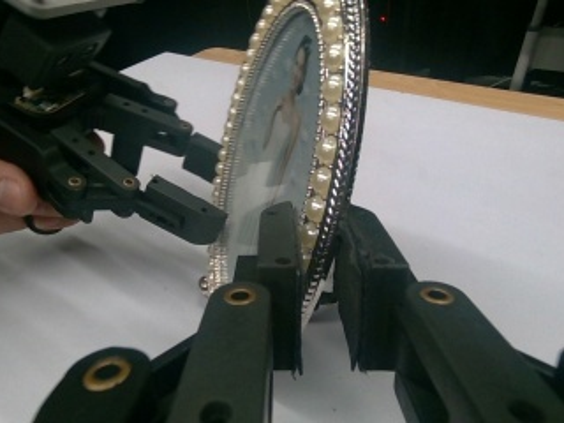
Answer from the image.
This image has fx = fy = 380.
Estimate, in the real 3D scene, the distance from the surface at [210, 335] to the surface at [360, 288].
About 0.032 m
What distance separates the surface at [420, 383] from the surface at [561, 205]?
About 0.264 m
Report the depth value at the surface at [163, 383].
About 0.063 m
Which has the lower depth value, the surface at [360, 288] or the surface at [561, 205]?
The surface at [360, 288]
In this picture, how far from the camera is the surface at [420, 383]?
About 0.068 m
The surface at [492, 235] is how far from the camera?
About 0.249 m
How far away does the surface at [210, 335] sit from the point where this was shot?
About 0.060 m
